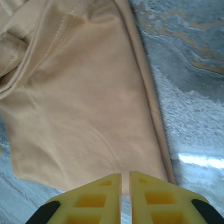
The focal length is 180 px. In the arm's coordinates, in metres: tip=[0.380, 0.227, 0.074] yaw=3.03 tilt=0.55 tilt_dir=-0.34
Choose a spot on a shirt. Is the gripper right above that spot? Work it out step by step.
Shirt: pixel (81, 107)
Where the gripper would land: (162, 138)
Error right in the picture: about -0.071 m
Error up in the picture: about 0.017 m
Picture right, in the arm's axes = (cos(yaw), sin(yaw)) = (cos(3.03), sin(3.03)) = (-0.994, 0.111)
Picture up, in the arm's axes = (-sin(yaw), cos(yaw)) = (-0.111, -0.994)
Move = error right * picture right + error up * picture up = -0.071 * (-0.994, 0.111) + 0.017 * (-0.111, -0.994) = (0.069, -0.025) m
Target = tip + move = (0.380, 0.227) + (0.069, -0.025) = (0.449, 0.202) m
Distance to move = sqrt(0.069^2 + (-0.025)^2) = 0.073 m
Lined up (within 0.02 m)? 0.073 >= 0.02, so no
